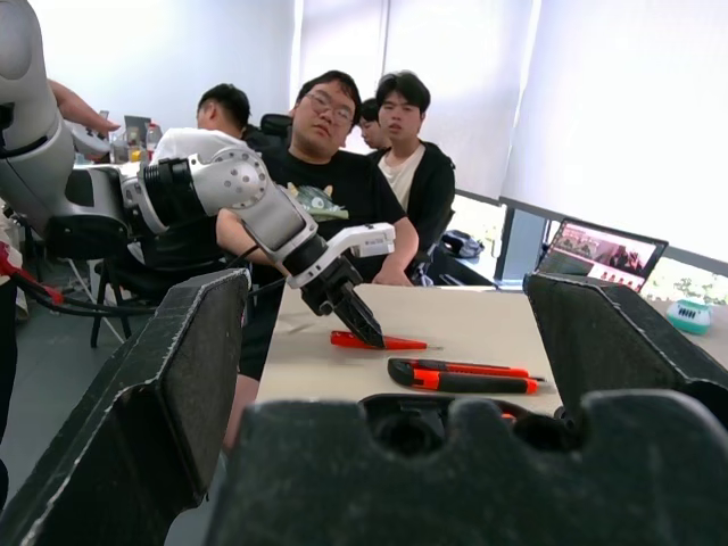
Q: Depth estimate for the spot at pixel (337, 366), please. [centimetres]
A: The spot at pixel (337, 366) sits about 43.7 cm away.
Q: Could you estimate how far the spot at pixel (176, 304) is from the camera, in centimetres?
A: That's 7.3 cm.
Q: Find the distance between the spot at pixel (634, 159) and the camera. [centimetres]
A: Approximately 111.4 cm.
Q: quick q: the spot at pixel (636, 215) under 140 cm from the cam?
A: yep
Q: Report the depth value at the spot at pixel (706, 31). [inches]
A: Roughly 37.9 in.
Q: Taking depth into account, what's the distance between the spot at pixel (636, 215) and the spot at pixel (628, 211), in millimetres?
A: It comes to 28 mm.
